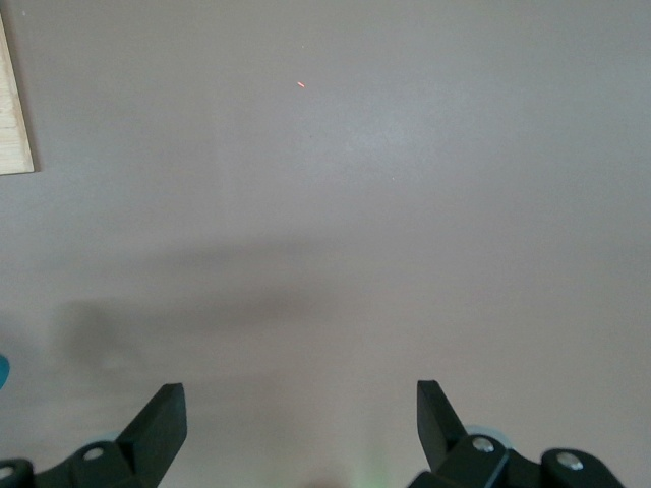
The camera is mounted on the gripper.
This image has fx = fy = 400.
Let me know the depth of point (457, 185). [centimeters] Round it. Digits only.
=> 61
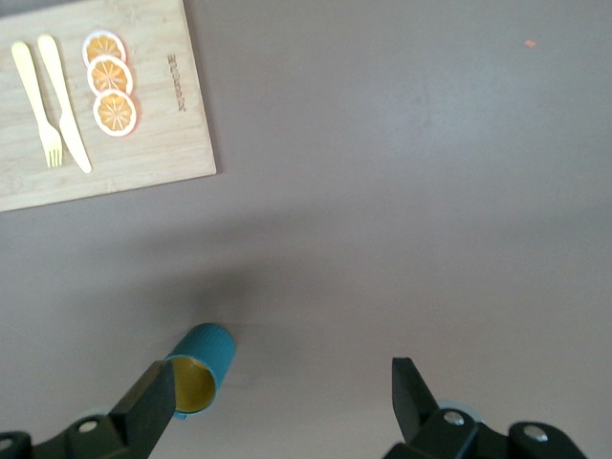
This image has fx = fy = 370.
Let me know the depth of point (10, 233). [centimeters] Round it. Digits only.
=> 53
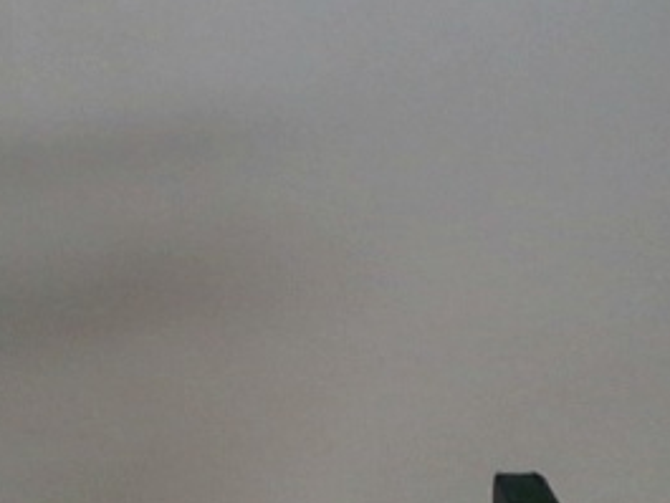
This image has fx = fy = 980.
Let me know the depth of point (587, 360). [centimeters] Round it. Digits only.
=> 67
